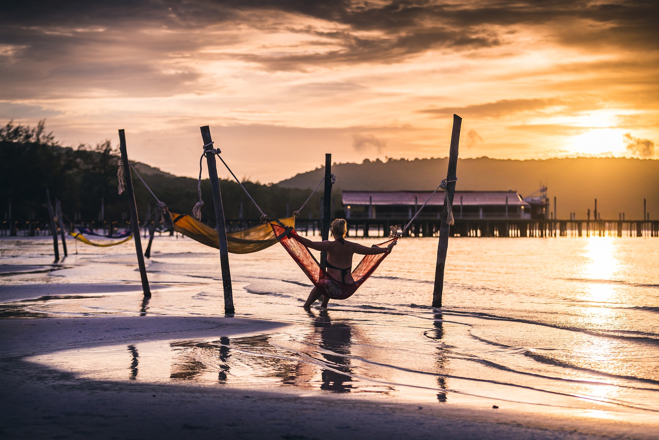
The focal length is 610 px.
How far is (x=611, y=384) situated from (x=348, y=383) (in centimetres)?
227

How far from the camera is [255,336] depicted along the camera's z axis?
7.07 m

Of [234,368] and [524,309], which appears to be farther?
[524,309]

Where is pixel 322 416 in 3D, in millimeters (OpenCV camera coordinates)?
(-43, 1252, 3893)

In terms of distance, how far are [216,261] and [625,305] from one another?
19195mm

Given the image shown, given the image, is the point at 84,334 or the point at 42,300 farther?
the point at 42,300

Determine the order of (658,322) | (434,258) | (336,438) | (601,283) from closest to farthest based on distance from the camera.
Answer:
(336,438)
(658,322)
(601,283)
(434,258)

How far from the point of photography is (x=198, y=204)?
9.20m

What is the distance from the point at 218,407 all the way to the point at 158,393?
1.96 feet

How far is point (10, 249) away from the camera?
3506cm

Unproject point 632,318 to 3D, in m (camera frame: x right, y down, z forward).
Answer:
(4.97, 1.61, 10.02)

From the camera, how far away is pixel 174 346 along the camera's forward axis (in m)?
6.36

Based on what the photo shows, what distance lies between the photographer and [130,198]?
11.2 meters

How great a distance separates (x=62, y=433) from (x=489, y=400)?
112 inches

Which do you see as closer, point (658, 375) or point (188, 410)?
point (188, 410)

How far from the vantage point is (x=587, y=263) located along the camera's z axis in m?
30.1

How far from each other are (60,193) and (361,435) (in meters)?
69.2

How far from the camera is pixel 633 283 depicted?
1827 cm

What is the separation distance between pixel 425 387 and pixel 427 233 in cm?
7317

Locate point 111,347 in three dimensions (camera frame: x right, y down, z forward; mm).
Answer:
(-2229, 1301, 6234)

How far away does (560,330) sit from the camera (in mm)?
8383

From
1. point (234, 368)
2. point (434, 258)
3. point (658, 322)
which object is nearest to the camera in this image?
point (234, 368)

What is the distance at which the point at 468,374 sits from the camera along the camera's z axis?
536 centimetres
